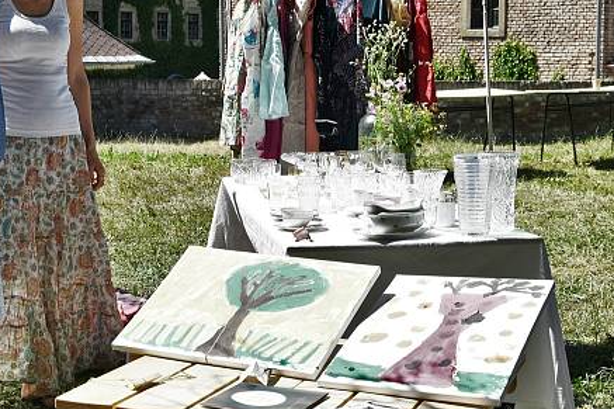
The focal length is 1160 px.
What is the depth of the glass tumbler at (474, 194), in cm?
399.2
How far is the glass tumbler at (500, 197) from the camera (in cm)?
403.5
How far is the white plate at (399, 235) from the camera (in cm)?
399.6
